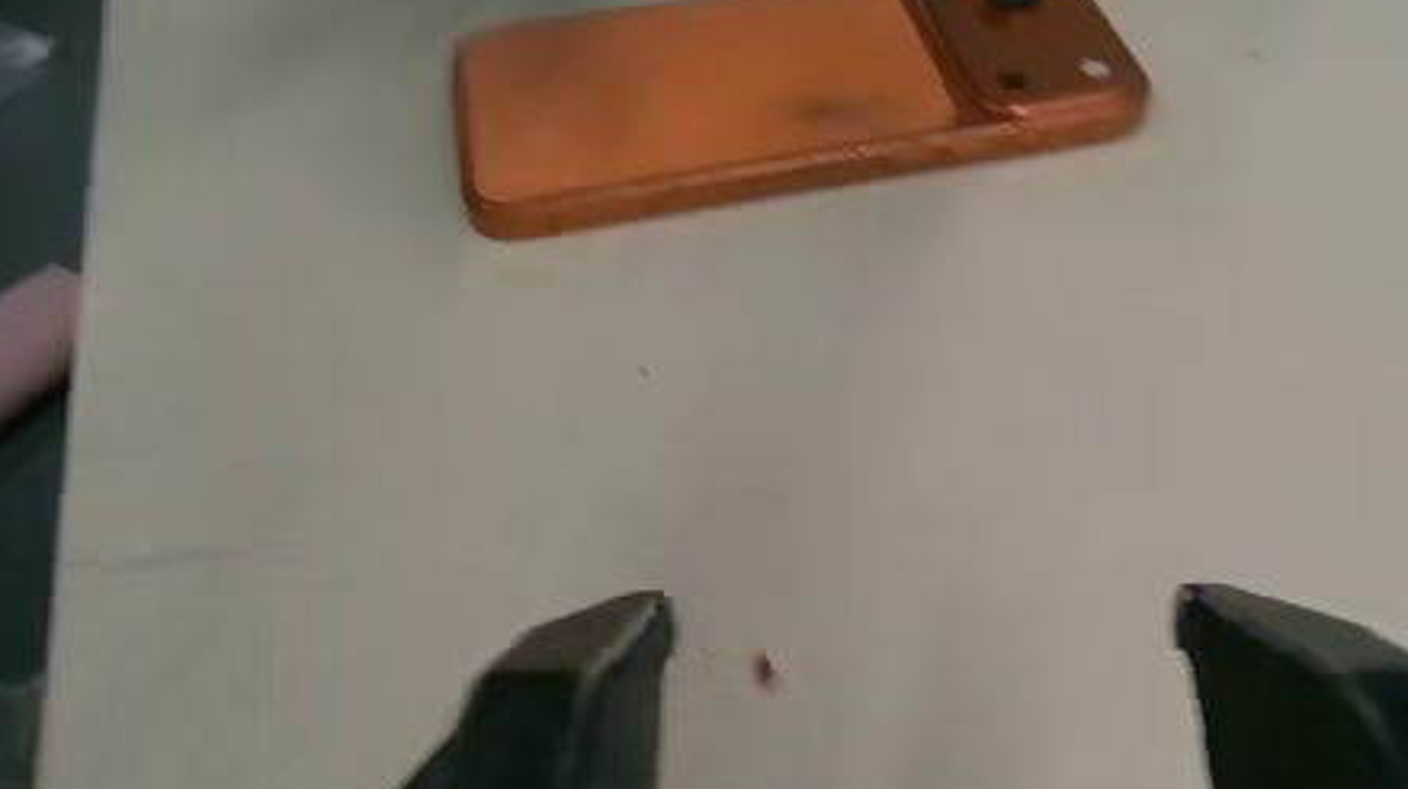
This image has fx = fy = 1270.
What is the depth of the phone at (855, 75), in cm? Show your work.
Actual size ~ 17.1 cm
Edges: (461, 141), (1116, 32)
Size in the image = sqrt((1116 - 461)**2 + (141 - 32)**2) = 664 px
Depth = focal length * actual size / size in the image = 1270 * 17.1 / 664 = 32.7 cm
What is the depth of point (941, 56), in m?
0.328
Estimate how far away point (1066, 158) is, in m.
0.323
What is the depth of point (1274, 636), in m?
0.085
